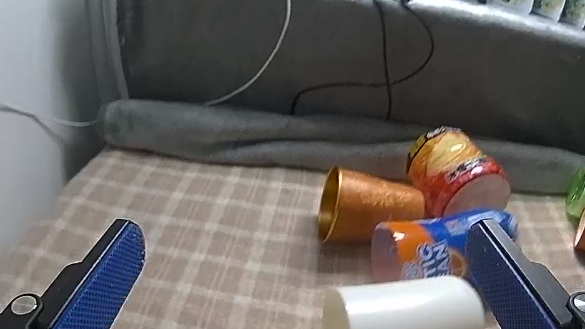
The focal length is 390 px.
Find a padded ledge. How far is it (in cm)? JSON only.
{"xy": [529, 80], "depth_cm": 40.7}
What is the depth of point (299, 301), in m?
0.273
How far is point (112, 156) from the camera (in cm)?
41.2
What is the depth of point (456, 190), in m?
0.317
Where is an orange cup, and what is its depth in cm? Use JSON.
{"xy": [356, 201], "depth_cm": 30.4}
